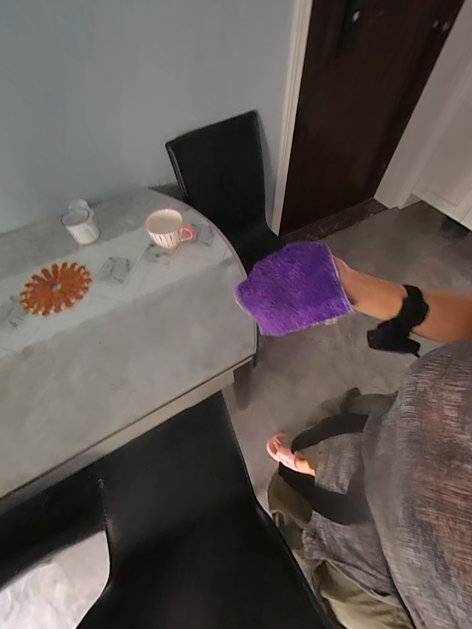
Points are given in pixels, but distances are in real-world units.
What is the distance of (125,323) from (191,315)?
0.17 metres

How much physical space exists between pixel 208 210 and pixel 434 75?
1.46 m

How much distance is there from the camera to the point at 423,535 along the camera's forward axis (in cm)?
16.8

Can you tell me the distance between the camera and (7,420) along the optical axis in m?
0.53

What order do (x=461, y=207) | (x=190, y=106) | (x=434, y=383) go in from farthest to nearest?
(x=461, y=207)
(x=190, y=106)
(x=434, y=383)

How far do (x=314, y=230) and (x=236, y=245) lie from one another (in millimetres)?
728

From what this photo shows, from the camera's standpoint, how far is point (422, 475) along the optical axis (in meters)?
0.19

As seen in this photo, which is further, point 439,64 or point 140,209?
point 439,64

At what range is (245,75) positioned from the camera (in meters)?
0.71

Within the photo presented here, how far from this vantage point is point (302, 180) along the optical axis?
1.32 metres

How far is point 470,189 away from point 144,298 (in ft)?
5.92

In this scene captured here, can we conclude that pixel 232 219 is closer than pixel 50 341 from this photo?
No

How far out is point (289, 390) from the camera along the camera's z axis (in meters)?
1.31

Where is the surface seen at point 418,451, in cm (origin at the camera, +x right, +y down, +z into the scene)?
(14.1, 10.6, 19.8)

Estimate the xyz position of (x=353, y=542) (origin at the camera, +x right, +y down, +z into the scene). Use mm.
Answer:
(138, 267, 300)

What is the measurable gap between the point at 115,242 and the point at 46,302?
261 mm

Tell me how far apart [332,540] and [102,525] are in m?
0.66

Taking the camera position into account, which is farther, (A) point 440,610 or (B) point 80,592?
(B) point 80,592

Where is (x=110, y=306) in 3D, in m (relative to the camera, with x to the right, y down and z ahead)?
(-0.340, -0.023, 0.694)

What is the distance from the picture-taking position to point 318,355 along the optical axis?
1.33 meters

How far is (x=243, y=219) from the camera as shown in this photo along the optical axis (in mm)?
1269

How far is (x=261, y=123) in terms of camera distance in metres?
0.93

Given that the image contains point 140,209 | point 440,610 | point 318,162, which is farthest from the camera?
point 318,162
